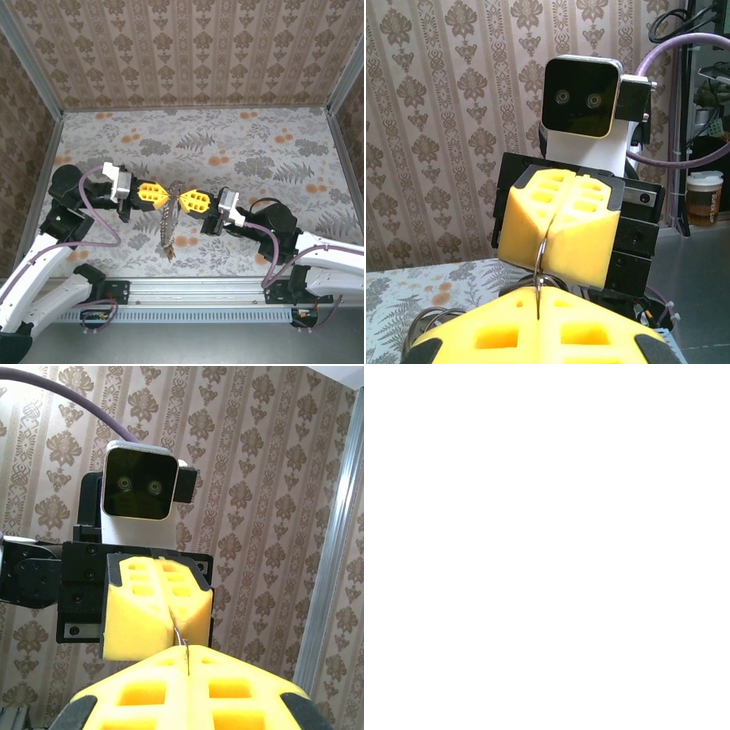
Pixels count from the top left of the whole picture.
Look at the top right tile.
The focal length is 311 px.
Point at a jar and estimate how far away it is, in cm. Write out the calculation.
Position in the image: (704, 197)
Edges: (704, 171), (704, 224)
Size in pixels = 224 − 171 = 53 px
Real size ≈ 14.1 cm
Depth = focal length × real size ÷ size in pixels = 311 × 14.1 ÷ 53 = 82.7 cm
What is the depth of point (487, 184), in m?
0.798
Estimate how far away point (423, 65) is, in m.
0.688
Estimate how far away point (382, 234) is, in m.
0.845
